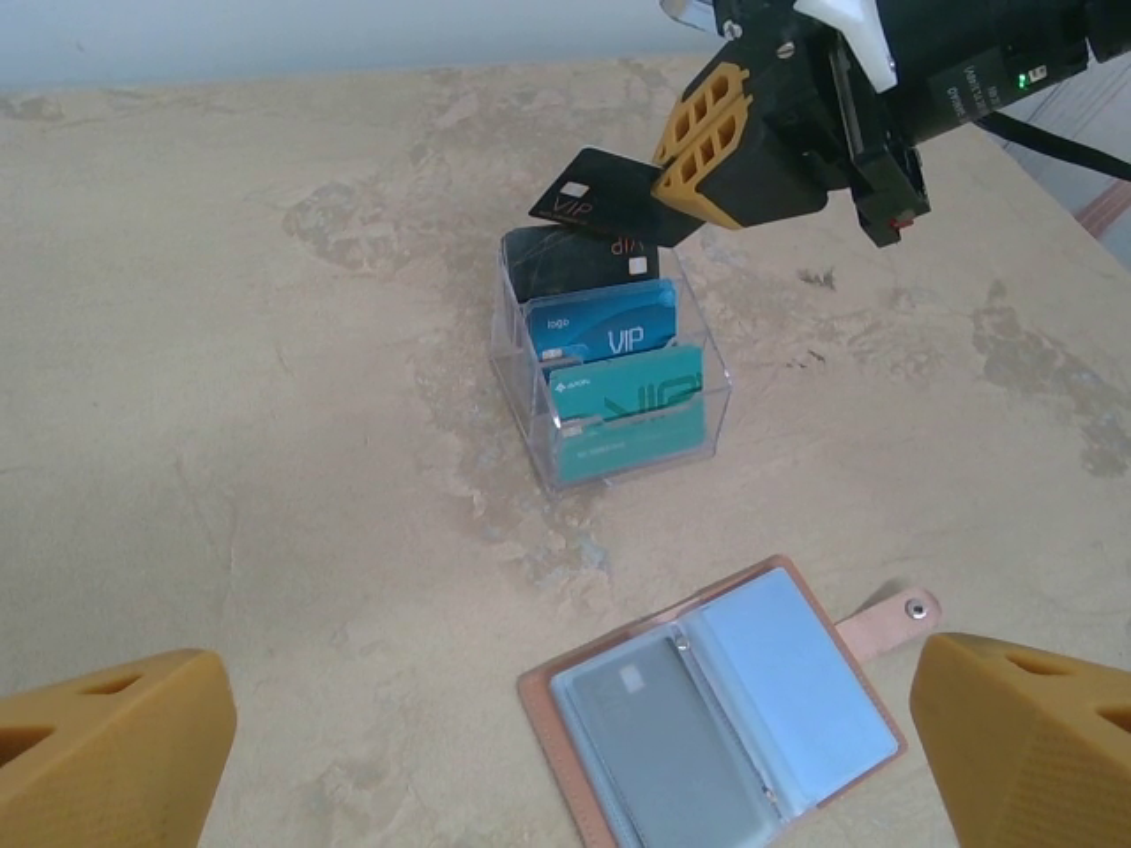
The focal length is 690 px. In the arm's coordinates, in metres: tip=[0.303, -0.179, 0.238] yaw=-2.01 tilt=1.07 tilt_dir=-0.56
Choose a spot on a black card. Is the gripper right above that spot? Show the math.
Black card: at (592, 191)
Spot straight below the gripper: (435, 812)
Offset right in the picture ≈ 0.034 m
Offset up in the picture ≈ 0.231 m
Picture right, in the arm's axes = (cos(yaw), sin(yaw)) = (cos(-2.01), sin(-2.01)) = (-0.425, -0.905)
Picture up, in the arm's axes = (-sin(yaw), cos(yaw)) = (0.905, -0.425)
Move = offset right × picture right + offset up × picture up = 0.034 × (-0.425, -0.905) + 0.231 × (0.905, -0.425) = (0.195, -0.129) m
New position = tip + move = (0.303, -0.179) + (0.195, -0.129) = (0.498, -0.308) m
Distance to move = √(0.195² + (-0.129)²) = 0.234 m
Lined up (within 0.02 m)? 0.234 ≥ 0.02, so no
